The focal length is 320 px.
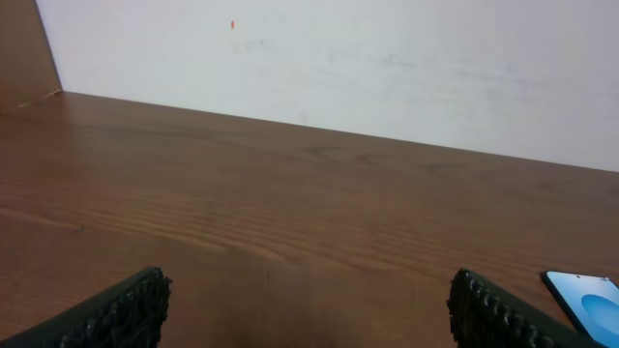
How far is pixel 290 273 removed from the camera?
30.7cm

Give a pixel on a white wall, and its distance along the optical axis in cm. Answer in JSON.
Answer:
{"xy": [338, 58], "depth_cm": 54.8}

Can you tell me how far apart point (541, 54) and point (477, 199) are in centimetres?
28.2

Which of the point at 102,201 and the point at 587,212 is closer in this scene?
the point at 102,201

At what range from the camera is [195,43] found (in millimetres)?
554

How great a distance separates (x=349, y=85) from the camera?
57.0 cm

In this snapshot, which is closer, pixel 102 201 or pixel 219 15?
pixel 102 201

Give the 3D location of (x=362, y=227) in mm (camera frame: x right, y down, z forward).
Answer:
(61, 64, 377)

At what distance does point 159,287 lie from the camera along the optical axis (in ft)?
0.30

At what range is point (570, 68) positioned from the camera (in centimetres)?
52.9

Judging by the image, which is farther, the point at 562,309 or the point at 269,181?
the point at 269,181

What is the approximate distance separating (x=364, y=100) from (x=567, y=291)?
1.325 ft

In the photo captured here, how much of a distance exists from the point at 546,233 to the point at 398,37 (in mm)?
367

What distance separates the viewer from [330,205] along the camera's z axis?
1.339 ft

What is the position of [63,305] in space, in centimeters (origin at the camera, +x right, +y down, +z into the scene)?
(-20.0, 10.6, 25.0)

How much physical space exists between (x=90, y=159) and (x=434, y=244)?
1.531 ft

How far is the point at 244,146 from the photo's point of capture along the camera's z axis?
0.52 m

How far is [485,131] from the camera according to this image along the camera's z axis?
59.6cm
